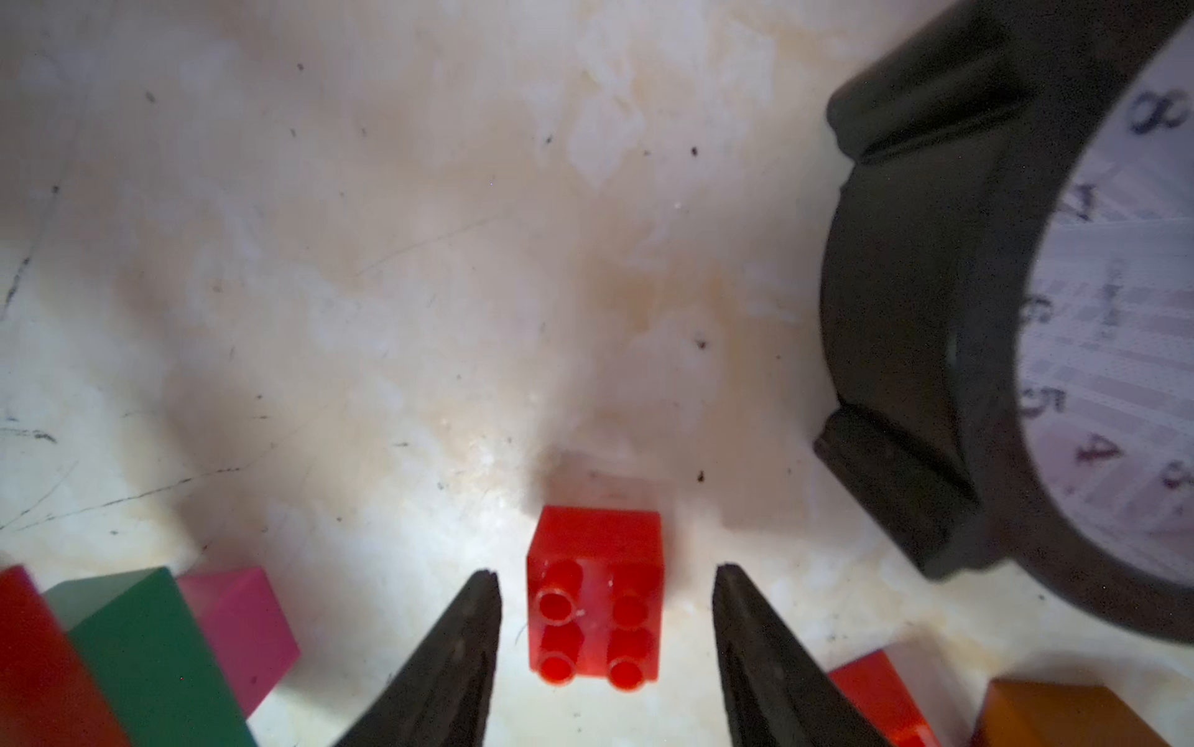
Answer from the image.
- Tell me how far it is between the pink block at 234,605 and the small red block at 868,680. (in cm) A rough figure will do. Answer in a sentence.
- Measured in 3D, the distance from the pink block at 234,605 to the small red block at 868,680 is 18 cm.
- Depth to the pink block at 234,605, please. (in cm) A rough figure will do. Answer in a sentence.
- The pink block at 234,605 sits 12 cm from the camera.
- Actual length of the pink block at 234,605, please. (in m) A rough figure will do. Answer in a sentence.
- The actual length of the pink block at 234,605 is close to 0.03 m.
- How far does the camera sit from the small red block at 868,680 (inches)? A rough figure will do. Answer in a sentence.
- The depth of the small red block at 868,680 is 4 in.
